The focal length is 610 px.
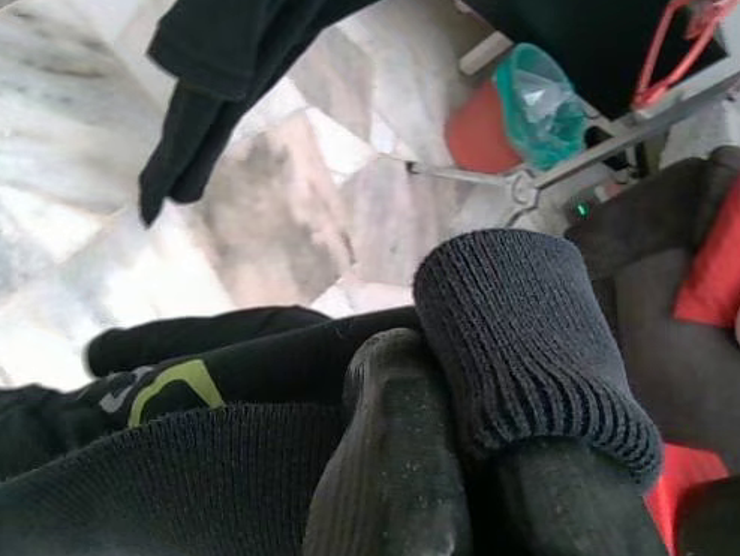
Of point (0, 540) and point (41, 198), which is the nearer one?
point (0, 540)

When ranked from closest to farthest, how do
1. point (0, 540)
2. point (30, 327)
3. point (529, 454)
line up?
point (529, 454), point (0, 540), point (30, 327)

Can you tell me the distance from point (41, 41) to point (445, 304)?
1097 millimetres

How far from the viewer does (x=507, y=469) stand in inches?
2.33

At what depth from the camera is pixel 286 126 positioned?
3.993 ft

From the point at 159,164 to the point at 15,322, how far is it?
303 mm

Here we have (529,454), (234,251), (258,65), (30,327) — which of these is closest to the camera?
(529,454)

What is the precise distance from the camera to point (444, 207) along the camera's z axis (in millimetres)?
1455

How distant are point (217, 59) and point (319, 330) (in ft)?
1.576

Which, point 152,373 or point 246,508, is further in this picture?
point 152,373

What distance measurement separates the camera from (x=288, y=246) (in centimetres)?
113.0

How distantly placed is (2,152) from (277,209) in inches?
17.05

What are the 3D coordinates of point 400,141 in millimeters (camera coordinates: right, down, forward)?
(75, -318, 1422)

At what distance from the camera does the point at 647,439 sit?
2.52 inches

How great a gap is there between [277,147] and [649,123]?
26.46 inches

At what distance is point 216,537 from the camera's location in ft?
0.351

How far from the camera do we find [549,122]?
1.479 meters

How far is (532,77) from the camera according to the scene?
1442 millimetres

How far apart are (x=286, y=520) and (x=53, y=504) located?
5.7 cm

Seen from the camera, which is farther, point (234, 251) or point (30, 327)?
point (234, 251)

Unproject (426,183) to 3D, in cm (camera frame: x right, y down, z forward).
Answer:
(13.6, -22.3, 143.7)

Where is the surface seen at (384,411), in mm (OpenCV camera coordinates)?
(2, 14, 64)

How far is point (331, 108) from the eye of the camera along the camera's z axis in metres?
1.312
